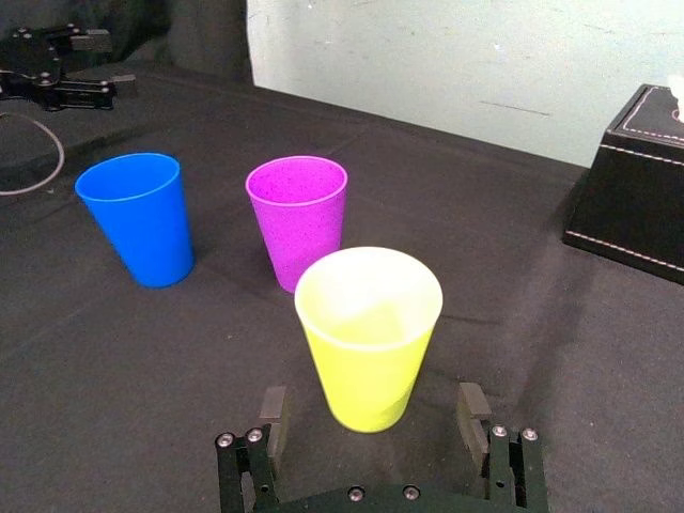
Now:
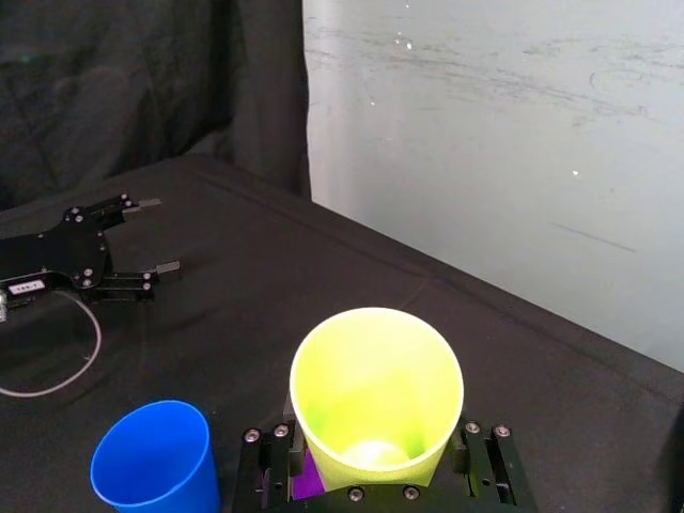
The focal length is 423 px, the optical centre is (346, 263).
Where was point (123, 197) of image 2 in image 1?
[70, 25]
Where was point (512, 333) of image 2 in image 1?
[441, 152]
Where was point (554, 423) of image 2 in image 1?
[475, 198]
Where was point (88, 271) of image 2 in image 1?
[45, 74]
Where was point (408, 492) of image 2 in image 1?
on the gripper
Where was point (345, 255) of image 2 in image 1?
[291, 116]
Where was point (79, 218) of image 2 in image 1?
[27, 35]
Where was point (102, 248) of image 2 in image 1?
[55, 59]
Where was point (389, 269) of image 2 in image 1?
[332, 122]
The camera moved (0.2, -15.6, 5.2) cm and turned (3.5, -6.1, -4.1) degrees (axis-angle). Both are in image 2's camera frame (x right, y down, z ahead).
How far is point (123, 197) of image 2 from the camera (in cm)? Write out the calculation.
Match in image 1: (70, 25)
Lens distortion: small
Without the rotation = (70, 25) rotated by (-3.5, 6.1, 4.1) degrees = (152, 54)
Parallax in y = 54 - 197 = -143 px
Pixels from centre = 54 - 263 = -209 px
Depth = (focal length * move down - pixels from centre * move ahead) / parallax = (423 * (-15.6) - (-209) * 5.2) / (-143) = (-6598.8 - (-1086.8)) / (-143) = -5512 / (-143) = 38.5 cm
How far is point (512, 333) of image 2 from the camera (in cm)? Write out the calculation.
Match in image 1: (441, 152)
Lens distortion: small
Without the rotation = (441, 152) rotated by (-3.5, 6.1, 4.1) degrees = (495, 185)
Parallax in y = 185 - 333 = -148 px
Pixels from centre = 185 - 263 = -78 px
Depth = (focal length * move down - pixels from centre * move ahead) / parallax = (423 * (-15.6) - (-78) * 5.2) / (-148) = (-6598.8 - (-405.6)) / (-148) = -6193.2 / (-148) = 41.8 cm
